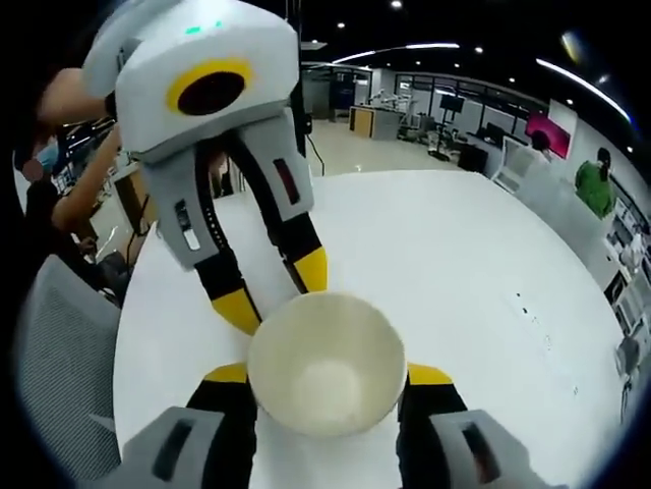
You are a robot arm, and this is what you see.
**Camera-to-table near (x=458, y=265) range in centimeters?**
30.2 centimeters

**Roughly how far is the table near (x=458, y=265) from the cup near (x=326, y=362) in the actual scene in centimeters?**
30.4 centimeters

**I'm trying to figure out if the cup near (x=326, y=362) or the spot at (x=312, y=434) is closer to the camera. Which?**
the spot at (x=312, y=434)

